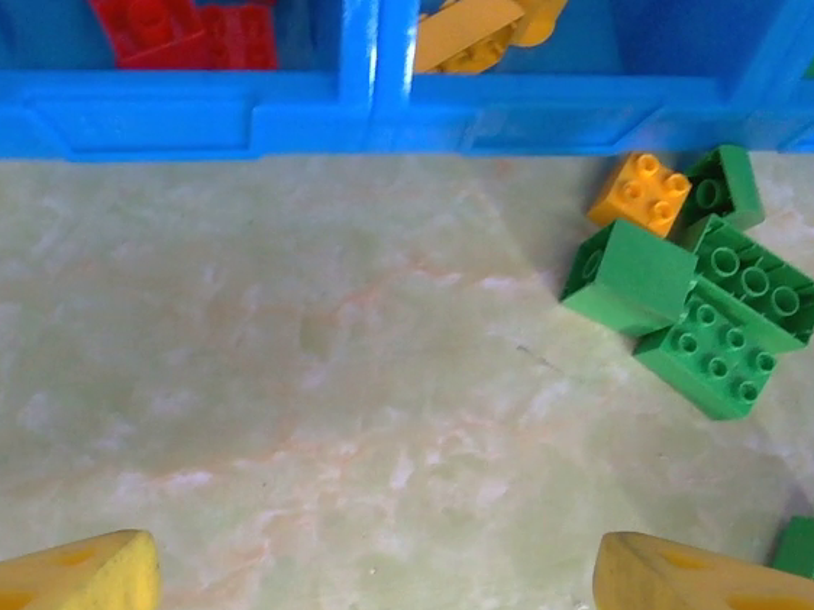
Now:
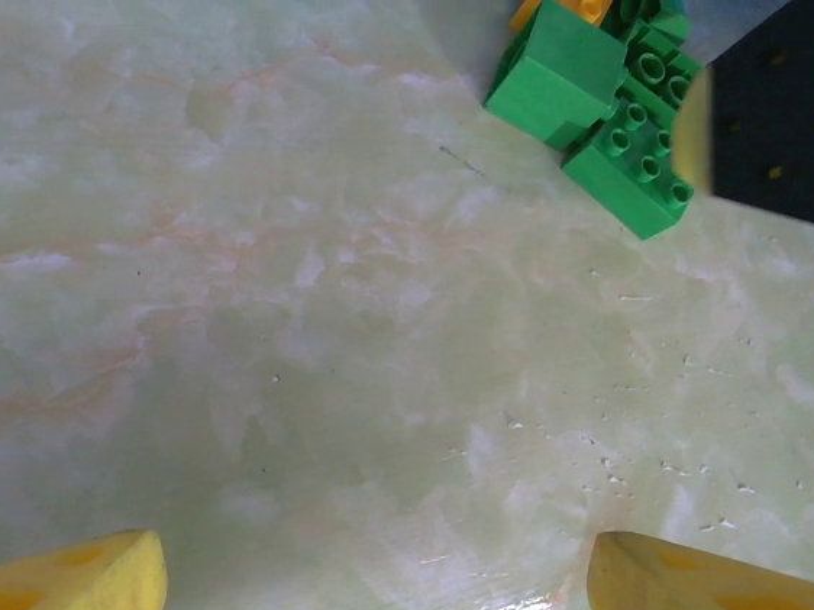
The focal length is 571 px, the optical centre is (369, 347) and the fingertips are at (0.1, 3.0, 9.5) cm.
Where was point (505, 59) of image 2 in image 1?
[581, 255]
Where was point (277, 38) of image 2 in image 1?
[375, 259]
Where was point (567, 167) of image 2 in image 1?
[638, 356]
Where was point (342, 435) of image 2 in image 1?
out of view
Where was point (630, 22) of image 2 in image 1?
[706, 210]
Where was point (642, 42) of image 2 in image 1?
[717, 232]
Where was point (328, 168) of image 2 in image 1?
[418, 377]
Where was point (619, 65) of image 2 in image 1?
[690, 273]
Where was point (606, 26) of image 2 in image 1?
[678, 226]
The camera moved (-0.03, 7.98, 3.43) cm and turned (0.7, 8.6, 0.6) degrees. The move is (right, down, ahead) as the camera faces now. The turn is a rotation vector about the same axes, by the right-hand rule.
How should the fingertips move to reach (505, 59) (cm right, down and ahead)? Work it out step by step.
In image 1: (581, 255)
Lens distortion: small
Corrected for the turn = (581, 255) rotated by (-0.7, -8.6, -0.6) degrees = (487, 264)
Disparity in y = 264 - 59 = 205 px
Pixels from centre = 264 - 347 = -83 px
Depth = (focal length × move down - pixels from centre × move ahead) / disparity = (571 × 7.98 - (-83) × 3.43) / 205 = (4556.58 - (-284.69)) / 205 = 4841.27 / 205 = 23.6 cm
Right of the camera = (x - centre x) × depth / focal length = (505 - 369) × 23.6 / 571 = 5.6 cm
Down from the camera = (y - centre y) × depth / focal length = (59 - 347) × 23.6 / 571 = -11.9 cm
Offset = (right, down, depth) - fingertips = (5.6, -11.9, 23.6) - (0.1, 3.0, 9.5) = (5.5, -14.9, 14.1) cm
Between the fingers? no
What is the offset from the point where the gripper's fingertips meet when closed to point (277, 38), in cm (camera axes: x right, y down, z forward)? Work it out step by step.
In image 1: (375, 259)
Lens distortion: small
Corrected for the turn = (375, 259) rotated by (-0.7, -8.6, -0.6) degrees = (288, 266)
Disparity in y = 266 - 38 = 228 px
Pixels from centre = 266 - 347 = -81 px
Depth = (focal length × move down - pixels from centre × move ahead) / disparity = (571 × 7.98 - (-81) × 3.43) / 228 = (4556.58 - (-277.83)) / 228 = 4834.41 / 228 = 21.2 cm
Right of the camera ≈ -3.5 cm
Down from the camera ≈ -11.6 cm
Offset = (right, down, depth) - fingertips = (-3.5, -11.6, 21.2) - (0.1, 3.0, 9.5) = (-3.6, -14.6, 11.7) cm
Between the fingers? no
